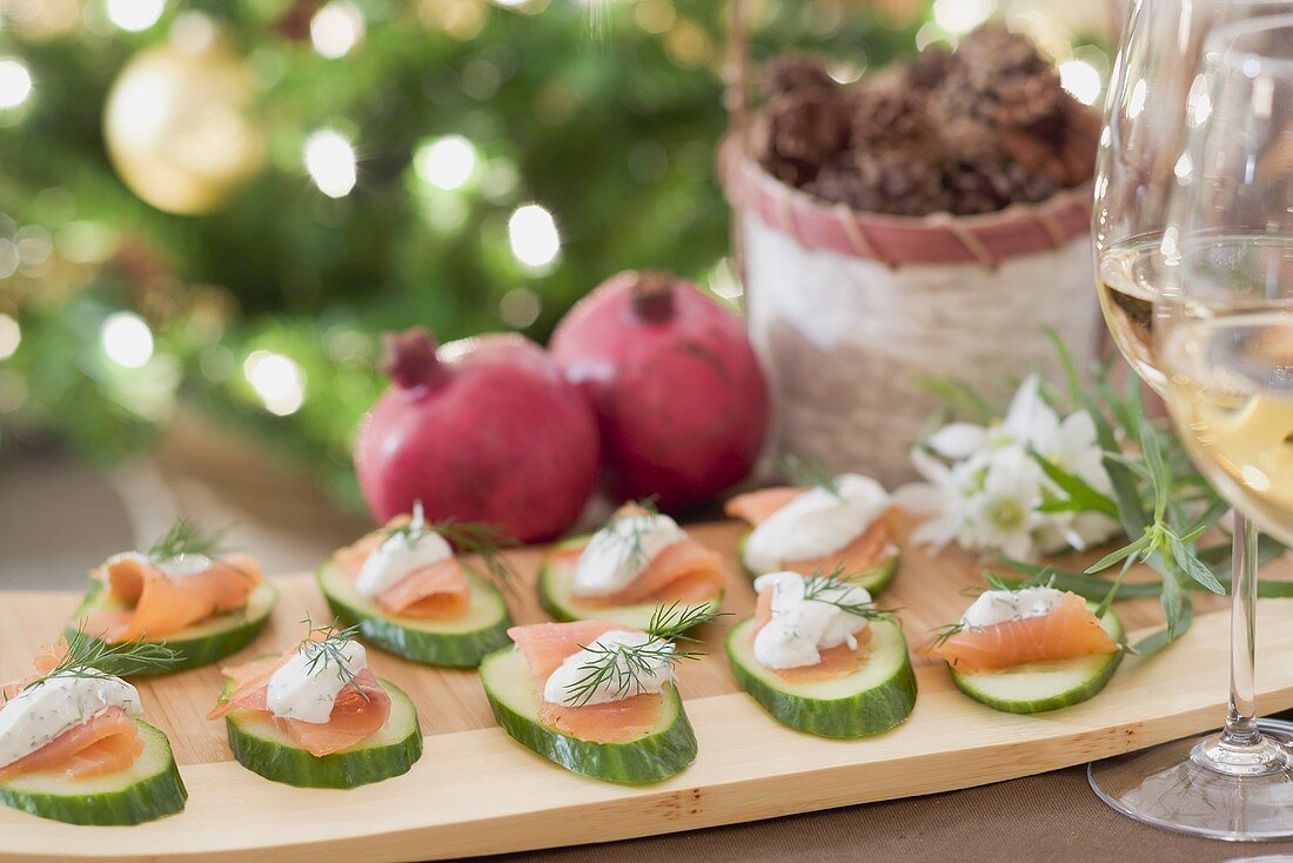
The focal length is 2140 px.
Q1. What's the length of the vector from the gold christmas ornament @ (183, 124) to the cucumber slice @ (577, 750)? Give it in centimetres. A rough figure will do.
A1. roughly 56 centimeters

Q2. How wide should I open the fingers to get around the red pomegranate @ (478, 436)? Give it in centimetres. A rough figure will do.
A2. roughly 8 centimeters

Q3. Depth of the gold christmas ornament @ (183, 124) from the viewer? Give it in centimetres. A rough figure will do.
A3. roughly 105 centimeters

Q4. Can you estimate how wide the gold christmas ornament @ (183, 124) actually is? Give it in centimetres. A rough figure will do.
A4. roughly 8 centimeters

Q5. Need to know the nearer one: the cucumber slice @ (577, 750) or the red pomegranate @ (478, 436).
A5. the cucumber slice

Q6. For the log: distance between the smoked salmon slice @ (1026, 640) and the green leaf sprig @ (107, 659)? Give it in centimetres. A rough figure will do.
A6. roughly 26 centimeters

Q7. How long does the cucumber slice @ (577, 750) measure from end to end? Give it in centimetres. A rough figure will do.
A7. roughly 6 centimeters

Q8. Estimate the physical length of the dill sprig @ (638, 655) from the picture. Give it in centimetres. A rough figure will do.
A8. roughly 5 centimeters

